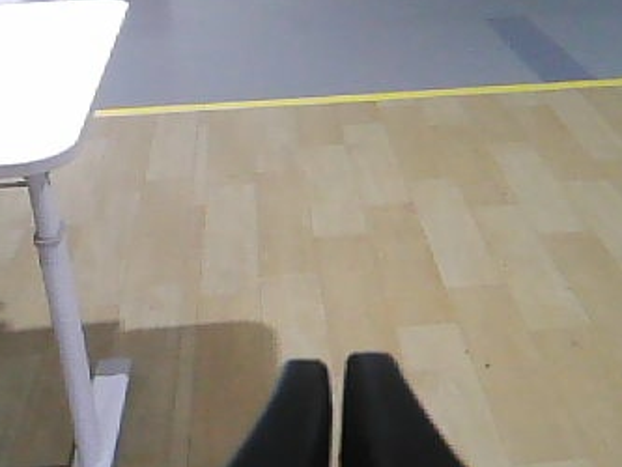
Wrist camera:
Prompt: Compute the depth of point <86, 451> in camera coordinates. In metres, please.
Response: 1.37 m

Prompt: Let me check the distance from point <120, 180> to point <141, 114>. In metres, please.
Response: 0.43 m

Prompt: Checking: how far is point <141, 114> from my camera right now, in metres?
Response: 2.73 m

Prompt: What is the depth value of point <144, 264>, in metres?
Response: 1.99 m

Prompt: point <400, 303> or point <236, 167> nearer to camera
Response: point <400, 303>

Prompt: What distance is there between point <563, 180> and point <236, 167>, in metres?
Response: 0.83 m

Prompt: please estimate depth for point <120, 180>
In metres, please.
Response: 2.35 m

